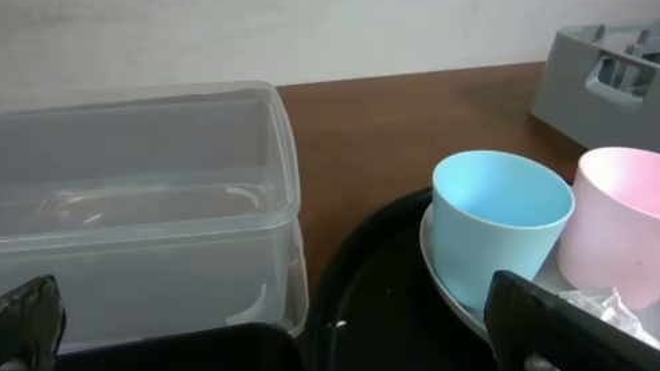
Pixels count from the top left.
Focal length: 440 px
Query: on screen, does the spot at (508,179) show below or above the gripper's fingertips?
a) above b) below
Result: a
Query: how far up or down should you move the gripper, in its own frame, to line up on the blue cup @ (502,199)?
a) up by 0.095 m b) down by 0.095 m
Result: b
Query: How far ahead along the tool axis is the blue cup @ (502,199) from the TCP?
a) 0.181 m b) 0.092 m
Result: a
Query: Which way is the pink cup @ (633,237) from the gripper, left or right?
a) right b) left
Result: a
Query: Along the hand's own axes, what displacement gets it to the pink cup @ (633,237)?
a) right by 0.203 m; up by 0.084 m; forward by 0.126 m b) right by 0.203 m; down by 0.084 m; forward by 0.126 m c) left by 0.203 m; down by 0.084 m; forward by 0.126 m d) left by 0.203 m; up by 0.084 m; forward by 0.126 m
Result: b
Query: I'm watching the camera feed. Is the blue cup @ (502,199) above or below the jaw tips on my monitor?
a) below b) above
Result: b
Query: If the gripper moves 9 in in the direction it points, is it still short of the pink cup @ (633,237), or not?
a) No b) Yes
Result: a
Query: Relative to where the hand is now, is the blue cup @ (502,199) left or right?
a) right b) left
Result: a
